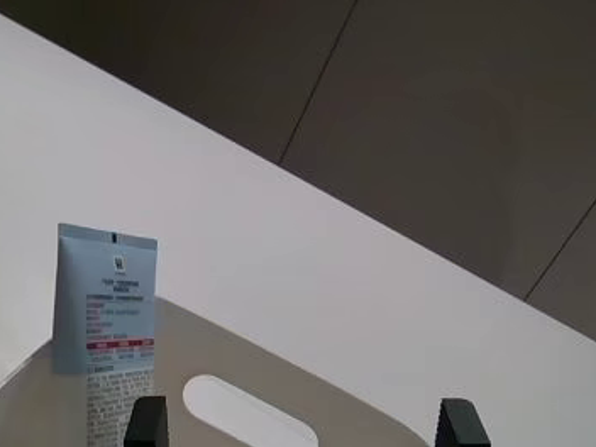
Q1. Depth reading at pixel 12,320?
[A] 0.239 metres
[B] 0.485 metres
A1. [B]

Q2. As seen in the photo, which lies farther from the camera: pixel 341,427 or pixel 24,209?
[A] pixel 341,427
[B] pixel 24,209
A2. [B]

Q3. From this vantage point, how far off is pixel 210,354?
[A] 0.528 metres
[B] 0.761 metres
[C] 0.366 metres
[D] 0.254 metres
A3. [C]

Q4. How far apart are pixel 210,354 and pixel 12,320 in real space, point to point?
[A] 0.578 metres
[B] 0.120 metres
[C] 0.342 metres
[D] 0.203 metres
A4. [D]

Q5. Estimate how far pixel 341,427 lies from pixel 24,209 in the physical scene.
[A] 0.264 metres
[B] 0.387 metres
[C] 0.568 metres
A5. [B]

